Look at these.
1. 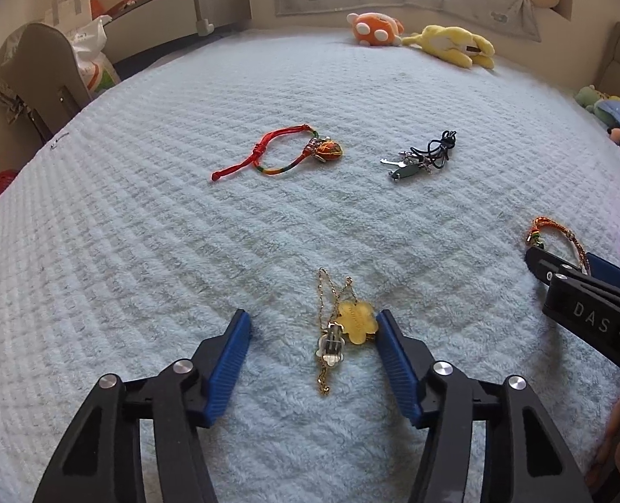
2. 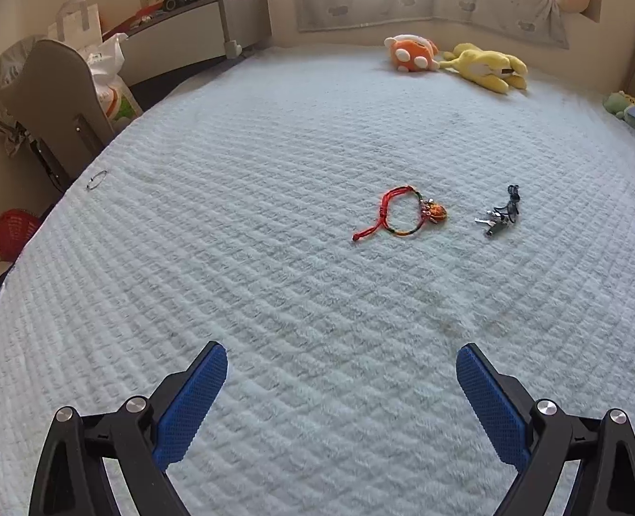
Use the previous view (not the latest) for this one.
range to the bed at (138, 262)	141 mm.
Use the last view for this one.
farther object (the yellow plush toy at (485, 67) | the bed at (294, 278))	The yellow plush toy.
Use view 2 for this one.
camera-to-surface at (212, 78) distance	703 mm.
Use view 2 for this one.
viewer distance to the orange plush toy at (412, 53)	583 mm.
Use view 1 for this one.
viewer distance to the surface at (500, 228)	143 mm.
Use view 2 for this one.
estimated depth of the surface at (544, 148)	356 mm.
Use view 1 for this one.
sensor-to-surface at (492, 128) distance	237 mm.
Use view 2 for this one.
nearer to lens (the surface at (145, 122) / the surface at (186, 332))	The surface at (186, 332).
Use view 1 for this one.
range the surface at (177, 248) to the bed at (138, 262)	28 mm.
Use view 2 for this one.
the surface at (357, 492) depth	129 mm.
